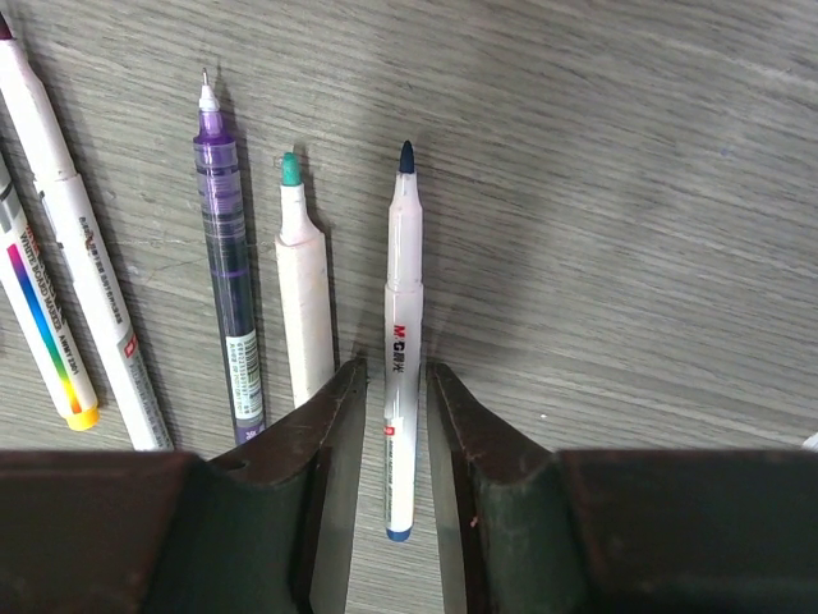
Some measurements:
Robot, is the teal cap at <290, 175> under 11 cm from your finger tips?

yep

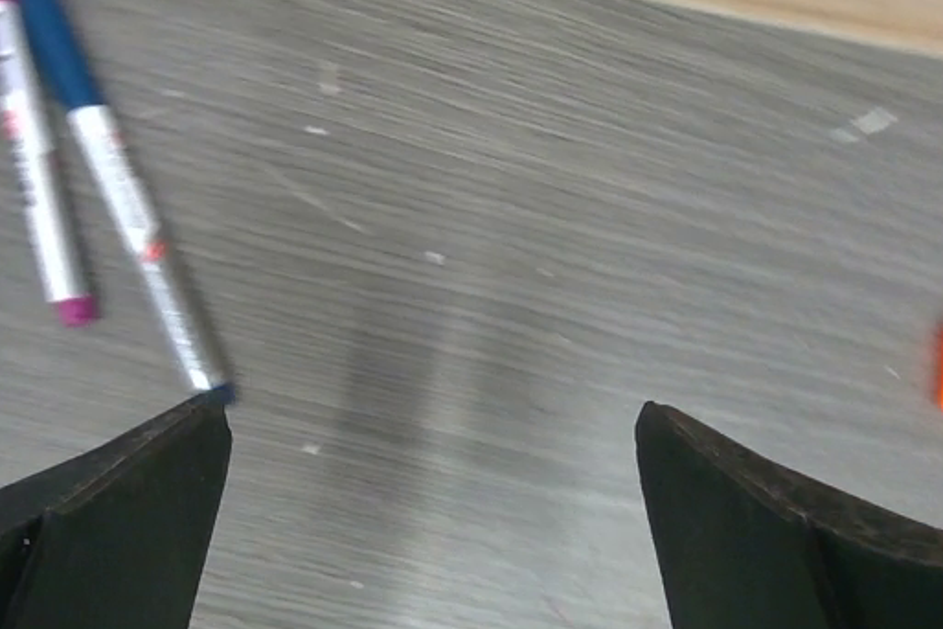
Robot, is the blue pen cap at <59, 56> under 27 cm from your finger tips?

yep

